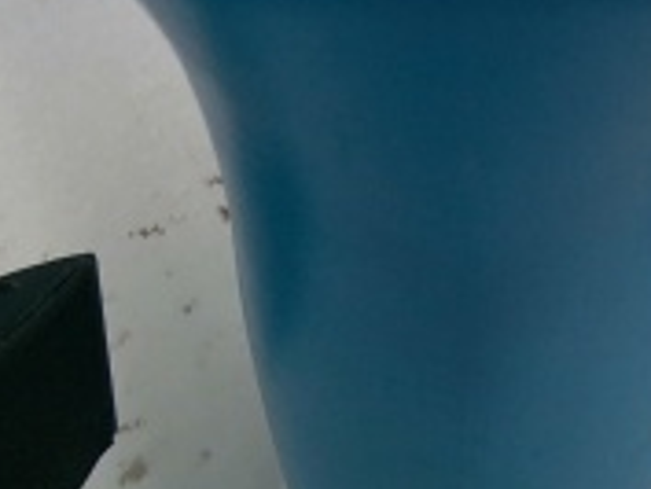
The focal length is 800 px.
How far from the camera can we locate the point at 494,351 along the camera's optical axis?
79 mm

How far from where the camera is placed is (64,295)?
0.09 m

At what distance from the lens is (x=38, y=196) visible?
0.725 feet

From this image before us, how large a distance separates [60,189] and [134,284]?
1.65 inches

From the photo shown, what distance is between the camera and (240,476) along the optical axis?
6.45 inches

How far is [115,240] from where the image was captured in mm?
207

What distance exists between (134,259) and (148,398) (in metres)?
0.04

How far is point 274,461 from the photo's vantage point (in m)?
0.17

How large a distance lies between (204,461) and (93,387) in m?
0.08

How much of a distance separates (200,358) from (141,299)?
0.077 feet

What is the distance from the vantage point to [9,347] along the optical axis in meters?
0.08

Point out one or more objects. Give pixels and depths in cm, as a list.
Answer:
- bottle [498, 240]: 7.1 cm

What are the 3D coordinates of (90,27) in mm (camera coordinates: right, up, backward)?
(-75, 70, -265)

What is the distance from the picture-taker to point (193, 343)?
18.5 cm

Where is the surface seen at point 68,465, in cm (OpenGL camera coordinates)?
(-2.7, -2.3, -8.7)
